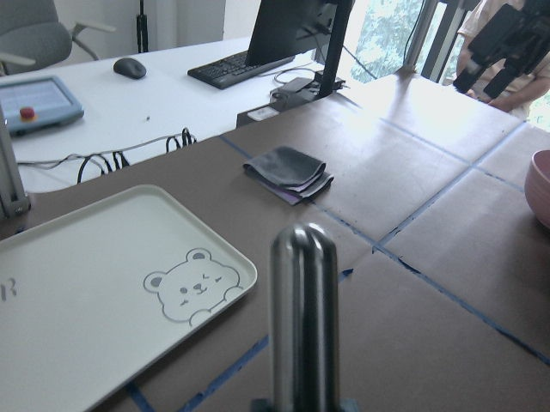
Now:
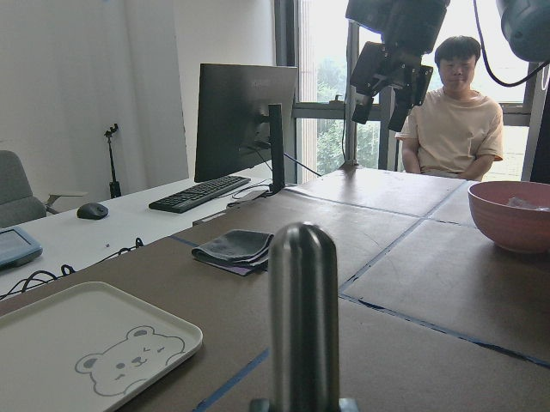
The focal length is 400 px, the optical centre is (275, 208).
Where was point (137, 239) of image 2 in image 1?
[185, 129]
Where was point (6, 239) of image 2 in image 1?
[45, 91]
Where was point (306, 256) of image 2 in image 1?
moved
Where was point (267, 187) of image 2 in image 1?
[313, 75]
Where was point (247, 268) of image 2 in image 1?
[295, 197]
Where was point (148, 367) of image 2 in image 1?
[208, 297]
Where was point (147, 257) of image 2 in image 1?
[198, 159]
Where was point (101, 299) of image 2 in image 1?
[159, 207]
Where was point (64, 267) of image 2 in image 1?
[115, 153]
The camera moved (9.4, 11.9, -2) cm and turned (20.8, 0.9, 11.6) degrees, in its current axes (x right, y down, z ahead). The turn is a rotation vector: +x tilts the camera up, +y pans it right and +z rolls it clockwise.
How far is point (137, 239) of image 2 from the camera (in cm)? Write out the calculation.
In image 1: (185, 129)
Lens distortion: small
With the camera's turn undone = (185, 129) rotated by (-20.8, -0.9, -11.6) degrees = (179, 296)
Disparity in y = 296 - 239 = 57 px
Pixels from centre = 296 - 208 = 88 px
Depth = (focal length × move down - pixels from centre × move ahead) / disparity = (400 × 11.9 - 88 × (-2)) / 57 = (4760 - (-176)) / 57 = 4936 / 57 = 86.6 cm
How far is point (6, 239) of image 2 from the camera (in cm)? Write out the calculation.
In image 1: (45, 91)
Lens distortion: small
With the camera's turn undone = (45, 91) rotated by (-20.8, -0.9, -11.6) degrees = (37, 287)
Disparity in y = 287 - 239 = 48 px
Pixels from centre = 287 - 208 = 79 px
Depth = (focal length × move down - pixels from centre × move ahead) / disparity = (400 × 11.9 - 79 × (-2)) / 48 = (4760 - (-158)) / 48 = 4918 / 48 = 102.5 cm
